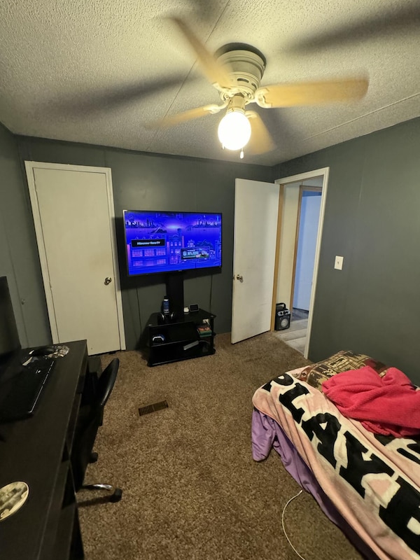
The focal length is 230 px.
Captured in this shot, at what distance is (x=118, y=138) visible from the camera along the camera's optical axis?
2.17 meters

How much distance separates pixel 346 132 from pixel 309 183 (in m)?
1.68

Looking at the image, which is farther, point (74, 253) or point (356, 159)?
point (74, 253)

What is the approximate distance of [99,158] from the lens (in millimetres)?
2428

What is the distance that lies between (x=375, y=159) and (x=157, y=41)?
1.89 meters

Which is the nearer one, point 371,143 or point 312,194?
point 371,143

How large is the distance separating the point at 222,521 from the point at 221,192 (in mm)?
3032

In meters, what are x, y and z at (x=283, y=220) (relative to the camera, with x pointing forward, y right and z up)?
(3.46, 1.10, 0.89)

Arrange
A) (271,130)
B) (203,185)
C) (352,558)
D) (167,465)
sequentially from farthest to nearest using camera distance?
(203,185), (271,130), (167,465), (352,558)

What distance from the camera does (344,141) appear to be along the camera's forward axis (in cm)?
216

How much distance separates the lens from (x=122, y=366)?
2603mm

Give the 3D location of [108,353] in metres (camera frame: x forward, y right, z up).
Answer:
(2.86, -1.24, -0.89)

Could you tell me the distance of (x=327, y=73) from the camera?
1209mm

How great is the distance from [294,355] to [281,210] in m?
1.90

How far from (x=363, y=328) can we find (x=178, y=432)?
6.10 feet

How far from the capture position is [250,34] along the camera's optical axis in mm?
967

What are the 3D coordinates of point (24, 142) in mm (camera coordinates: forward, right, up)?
(2165, -1723, 1280)

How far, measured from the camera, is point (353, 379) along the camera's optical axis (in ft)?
4.77

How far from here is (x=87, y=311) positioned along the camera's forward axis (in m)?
2.67

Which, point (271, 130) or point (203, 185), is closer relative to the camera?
point (271, 130)

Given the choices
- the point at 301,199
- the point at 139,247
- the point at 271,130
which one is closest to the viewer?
the point at 271,130

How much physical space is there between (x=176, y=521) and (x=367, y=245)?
7.92ft

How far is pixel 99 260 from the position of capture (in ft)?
8.52
